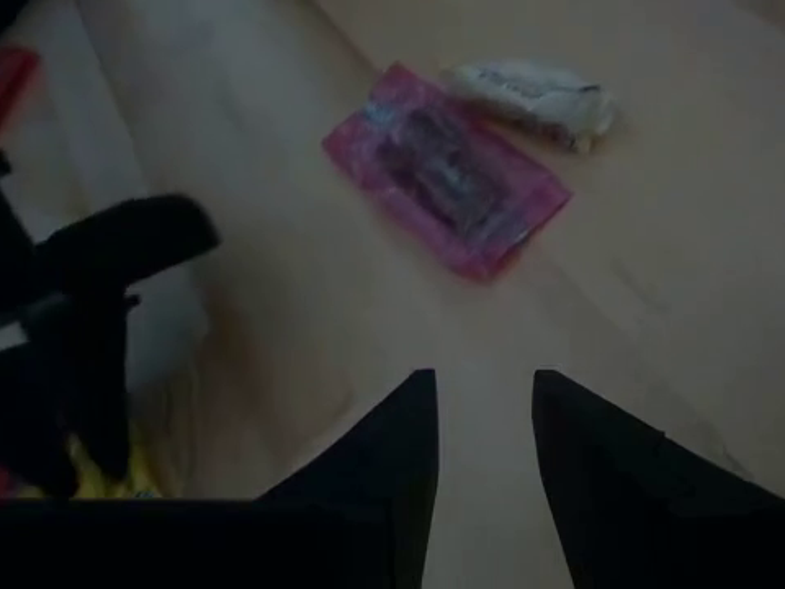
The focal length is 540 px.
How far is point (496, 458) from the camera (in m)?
0.18
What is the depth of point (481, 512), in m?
0.18
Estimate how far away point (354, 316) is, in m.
0.22
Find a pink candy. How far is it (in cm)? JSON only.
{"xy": [444, 164], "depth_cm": 22.0}
